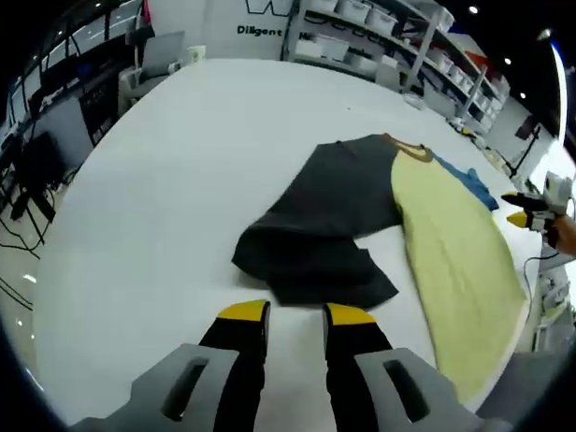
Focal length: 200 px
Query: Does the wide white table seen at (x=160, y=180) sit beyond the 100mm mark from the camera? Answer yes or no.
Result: Yes.
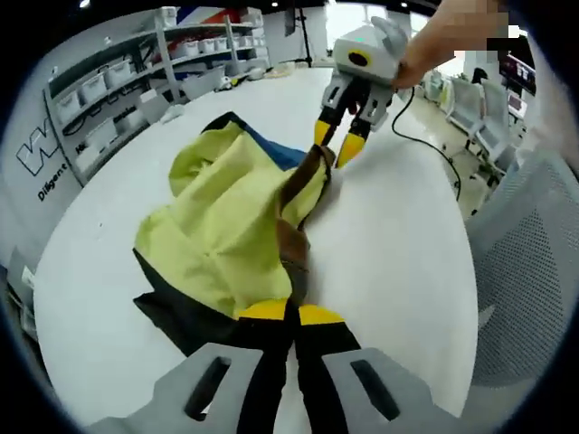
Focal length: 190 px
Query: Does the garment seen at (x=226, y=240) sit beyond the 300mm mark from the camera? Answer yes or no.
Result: No.
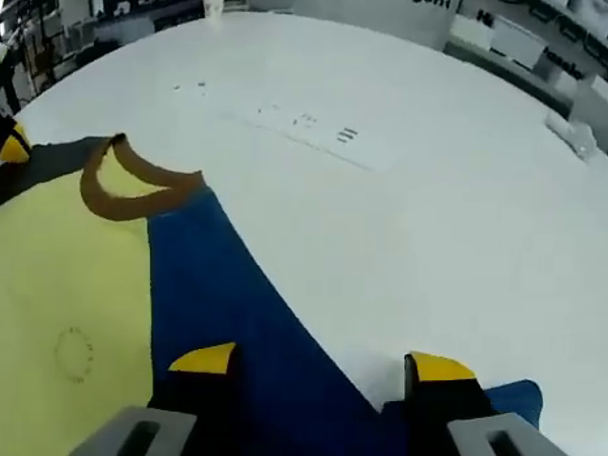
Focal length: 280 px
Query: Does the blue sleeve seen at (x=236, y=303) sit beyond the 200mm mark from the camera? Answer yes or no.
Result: No.
